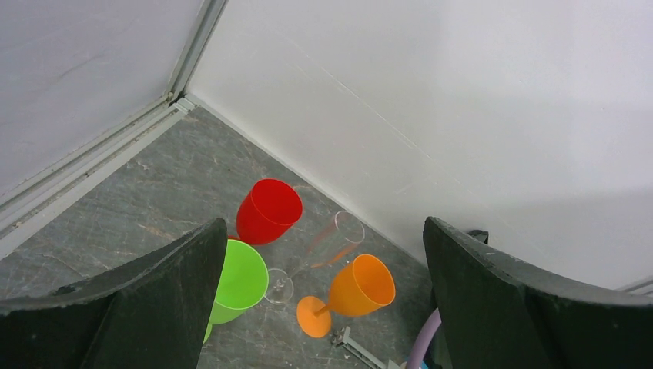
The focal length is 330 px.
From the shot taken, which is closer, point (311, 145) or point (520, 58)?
point (520, 58)

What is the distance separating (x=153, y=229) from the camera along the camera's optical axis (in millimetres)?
513

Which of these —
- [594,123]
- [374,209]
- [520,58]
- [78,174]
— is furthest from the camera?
[374,209]

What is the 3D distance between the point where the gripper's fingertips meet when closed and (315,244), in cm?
34.5

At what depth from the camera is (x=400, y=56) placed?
0.647 meters

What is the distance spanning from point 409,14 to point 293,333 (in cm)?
59.8

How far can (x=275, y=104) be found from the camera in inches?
29.76

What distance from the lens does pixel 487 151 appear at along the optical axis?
2.384ft

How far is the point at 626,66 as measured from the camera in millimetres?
586

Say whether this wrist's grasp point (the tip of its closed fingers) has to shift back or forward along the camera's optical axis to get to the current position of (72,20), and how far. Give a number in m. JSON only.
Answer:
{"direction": "forward", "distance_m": 0.215}

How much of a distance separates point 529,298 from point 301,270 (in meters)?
0.598

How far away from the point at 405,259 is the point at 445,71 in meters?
0.478

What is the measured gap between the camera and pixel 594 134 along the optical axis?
0.663 metres

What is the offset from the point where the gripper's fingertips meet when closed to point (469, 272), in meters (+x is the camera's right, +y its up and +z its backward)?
(0.044, -0.008, 0.048)

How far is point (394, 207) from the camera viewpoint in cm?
86.0

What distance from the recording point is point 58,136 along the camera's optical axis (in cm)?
49.4

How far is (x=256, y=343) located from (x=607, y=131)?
763 mm

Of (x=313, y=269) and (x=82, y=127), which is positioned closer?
(x=82, y=127)

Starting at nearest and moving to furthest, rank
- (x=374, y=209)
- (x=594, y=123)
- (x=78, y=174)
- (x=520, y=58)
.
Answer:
1. (x=78, y=174)
2. (x=520, y=58)
3. (x=594, y=123)
4. (x=374, y=209)

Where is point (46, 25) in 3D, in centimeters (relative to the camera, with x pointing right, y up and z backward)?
(-29.4, 16.5, -34.0)

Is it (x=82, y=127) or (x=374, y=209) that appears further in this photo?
(x=374, y=209)

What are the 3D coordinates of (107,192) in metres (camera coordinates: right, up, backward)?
(-0.343, -0.011, -0.505)

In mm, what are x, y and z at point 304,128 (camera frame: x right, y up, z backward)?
(-63, 133, -777)

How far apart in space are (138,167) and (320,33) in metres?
0.415

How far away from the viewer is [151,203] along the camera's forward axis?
0.538 metres

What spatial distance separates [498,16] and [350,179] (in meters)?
0.452

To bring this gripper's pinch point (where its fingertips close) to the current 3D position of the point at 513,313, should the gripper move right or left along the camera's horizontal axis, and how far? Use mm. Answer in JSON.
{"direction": "right", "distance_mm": 45}
